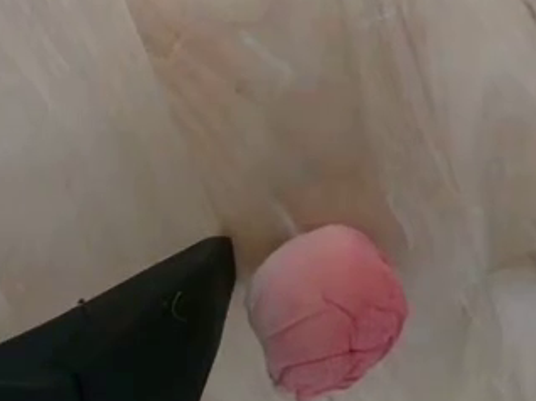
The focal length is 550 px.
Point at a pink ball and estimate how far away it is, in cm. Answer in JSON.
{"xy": [327, 307], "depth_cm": 8.7}
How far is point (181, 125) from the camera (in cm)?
9.8
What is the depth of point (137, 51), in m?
0.10
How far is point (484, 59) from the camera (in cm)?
9.7
